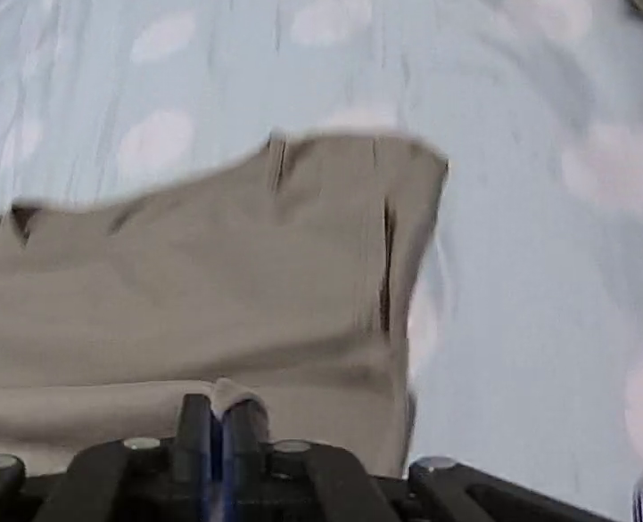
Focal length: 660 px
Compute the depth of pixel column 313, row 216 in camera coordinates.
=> 42.3 cm
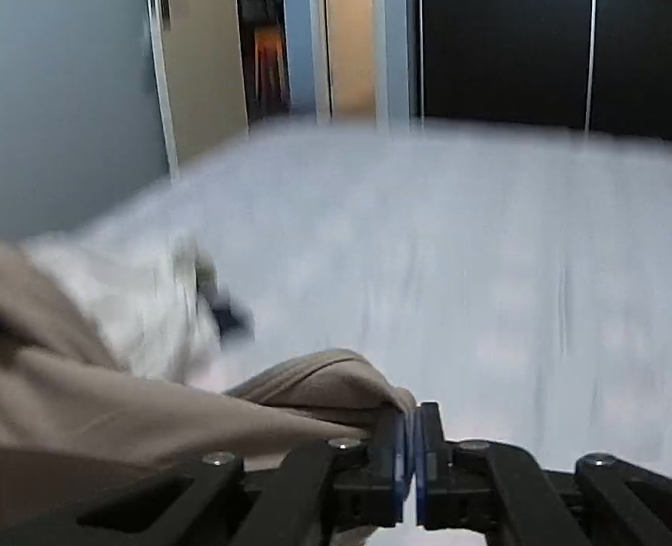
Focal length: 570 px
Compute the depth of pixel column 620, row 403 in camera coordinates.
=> 61.3 cm
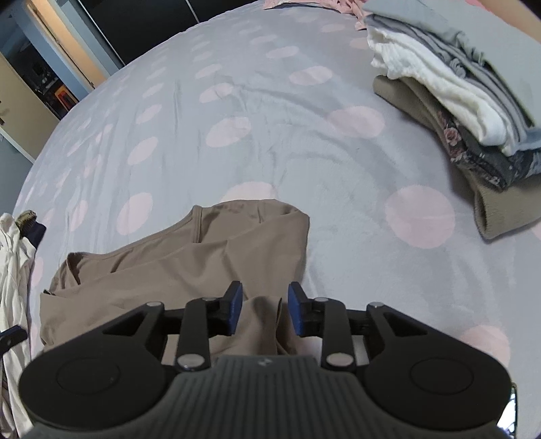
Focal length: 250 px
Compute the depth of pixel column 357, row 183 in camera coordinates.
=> 24.6 cm
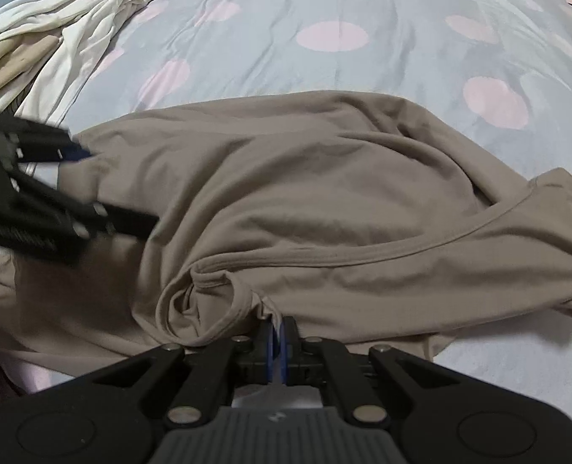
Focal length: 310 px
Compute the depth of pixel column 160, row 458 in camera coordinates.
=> 3.9 cm
